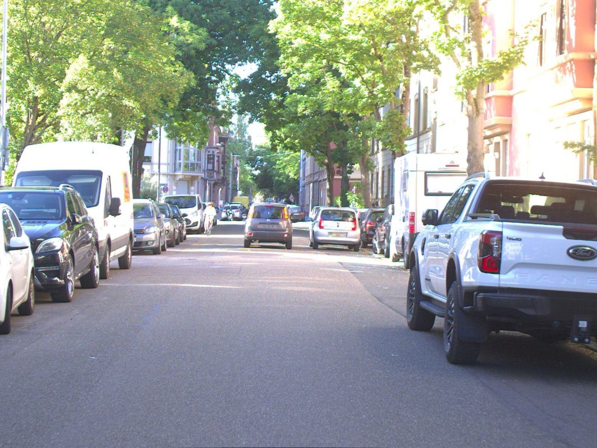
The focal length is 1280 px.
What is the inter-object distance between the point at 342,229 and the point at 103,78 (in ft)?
33.6

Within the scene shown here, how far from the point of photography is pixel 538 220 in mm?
12794

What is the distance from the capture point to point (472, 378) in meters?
11.4

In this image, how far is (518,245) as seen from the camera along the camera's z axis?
11198mm

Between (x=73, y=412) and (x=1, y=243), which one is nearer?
(x=73, y=412)

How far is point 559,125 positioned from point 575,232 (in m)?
23.8

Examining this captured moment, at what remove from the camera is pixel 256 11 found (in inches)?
2768

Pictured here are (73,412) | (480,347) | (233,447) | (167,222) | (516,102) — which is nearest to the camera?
(233,447)

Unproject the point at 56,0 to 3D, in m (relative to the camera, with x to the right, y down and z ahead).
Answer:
(-7.48, -6.86, 39.40)

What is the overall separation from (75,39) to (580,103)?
2360 centimetres

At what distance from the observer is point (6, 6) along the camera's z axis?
40.5m

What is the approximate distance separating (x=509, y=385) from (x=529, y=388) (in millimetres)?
193

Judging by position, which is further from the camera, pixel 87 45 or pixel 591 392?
pixel 87 45

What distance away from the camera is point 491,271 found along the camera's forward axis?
11.1m

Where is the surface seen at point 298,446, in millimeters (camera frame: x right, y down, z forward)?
(1, 1380, 7985)

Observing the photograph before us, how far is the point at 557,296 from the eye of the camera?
37.1 ft

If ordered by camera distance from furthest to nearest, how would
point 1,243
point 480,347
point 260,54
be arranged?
point 260,54 → point 1,243 → point 480,347

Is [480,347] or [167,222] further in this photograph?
[167,222]

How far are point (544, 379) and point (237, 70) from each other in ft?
221

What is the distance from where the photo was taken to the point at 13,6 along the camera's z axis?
3974 centimetres

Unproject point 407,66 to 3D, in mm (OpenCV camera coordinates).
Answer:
(3470, -4979, 40679)

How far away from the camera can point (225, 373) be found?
11232 mm

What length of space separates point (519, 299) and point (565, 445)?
290cm
